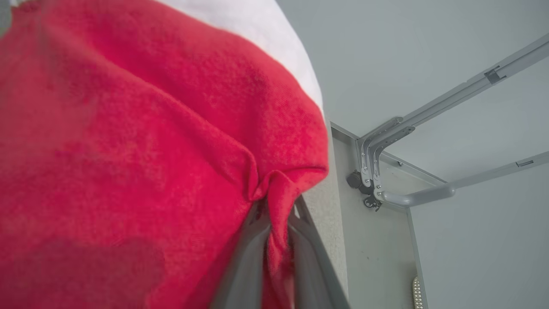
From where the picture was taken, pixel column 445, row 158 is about 909 millimetres away.
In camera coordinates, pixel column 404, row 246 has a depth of 807 millimetres.
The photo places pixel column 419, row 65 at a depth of 561 millimetres.
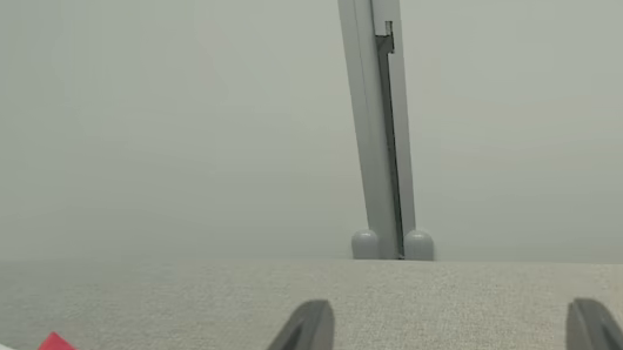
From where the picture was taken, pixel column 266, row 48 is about 747 millimetres away.
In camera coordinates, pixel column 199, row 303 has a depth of 417 millimetres.
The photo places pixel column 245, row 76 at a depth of 770 millimetres.
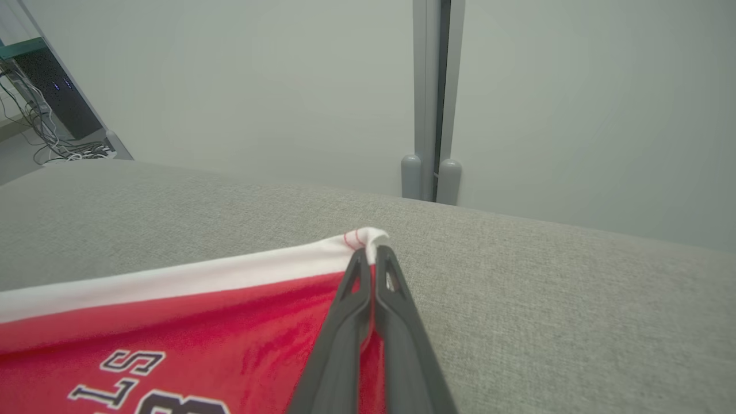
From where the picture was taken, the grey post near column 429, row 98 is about 462 millimetres away.
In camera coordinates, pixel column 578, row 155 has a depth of 420 millimetres.
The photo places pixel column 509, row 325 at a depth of 139 millimetres.
